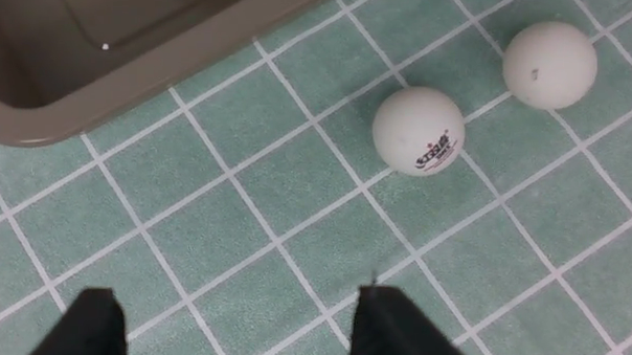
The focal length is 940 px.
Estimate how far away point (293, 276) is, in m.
0.421
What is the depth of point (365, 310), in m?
0.108
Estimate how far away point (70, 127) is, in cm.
35.4
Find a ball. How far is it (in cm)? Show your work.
Position in the image: (419, 119)
Endpoints: (373, 131), (464, 131)
Size in the image = 464 − 373 = 91 px
Actual size ≈ 3.9 cm
Distance from the camera = focal length × actual size ÷ size in the image = 940 × 3.9 ÷ 91 = 40.3 cm
